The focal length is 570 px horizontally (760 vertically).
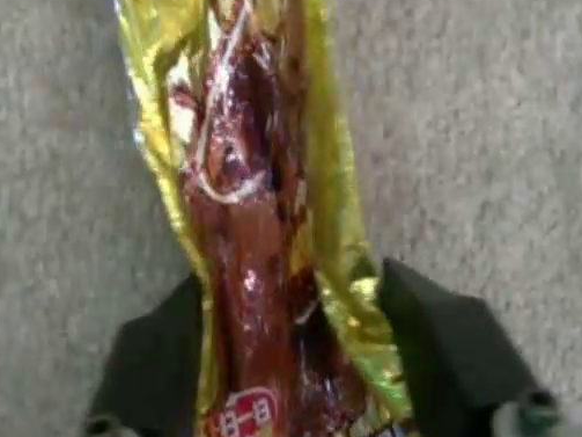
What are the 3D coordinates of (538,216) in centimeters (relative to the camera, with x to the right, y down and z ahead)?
(6.5, 0.0, 15.4)

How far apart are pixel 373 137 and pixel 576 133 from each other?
0.193 feet

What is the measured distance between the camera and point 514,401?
8.6 centimetres

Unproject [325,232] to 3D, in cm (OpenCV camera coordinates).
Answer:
(0.7, 0.2, 11.7)

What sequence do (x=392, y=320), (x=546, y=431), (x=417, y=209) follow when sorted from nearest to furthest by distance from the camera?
(x=546, y=431)
(x=392, y=320)
(x=417, y=209)

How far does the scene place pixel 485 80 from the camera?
0.507 feet

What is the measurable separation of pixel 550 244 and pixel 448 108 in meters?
0.038

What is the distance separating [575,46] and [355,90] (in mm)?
66

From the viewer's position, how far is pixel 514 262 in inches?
5.94

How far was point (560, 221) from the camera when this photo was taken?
0.155 metres

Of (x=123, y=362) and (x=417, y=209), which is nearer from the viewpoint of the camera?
(x=123, y=362)

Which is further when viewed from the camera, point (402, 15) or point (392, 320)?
point (402, 15)

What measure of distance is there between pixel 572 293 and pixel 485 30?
0.187ft

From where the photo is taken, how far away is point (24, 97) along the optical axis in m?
0.121

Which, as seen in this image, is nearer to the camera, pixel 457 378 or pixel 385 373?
pixel 457 378

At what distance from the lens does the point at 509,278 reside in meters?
0.150

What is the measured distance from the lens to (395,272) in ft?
0.374

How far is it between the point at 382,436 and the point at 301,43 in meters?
0.061

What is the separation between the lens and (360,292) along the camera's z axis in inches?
4.62

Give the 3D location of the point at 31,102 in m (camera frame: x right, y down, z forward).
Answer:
(-0.057, -0.019, 0.121)

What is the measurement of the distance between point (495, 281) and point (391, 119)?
0.135 feet

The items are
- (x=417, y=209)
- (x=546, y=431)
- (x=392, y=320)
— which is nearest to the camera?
(x=546, y=431)

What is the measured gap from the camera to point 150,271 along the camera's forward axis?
0.414 ft
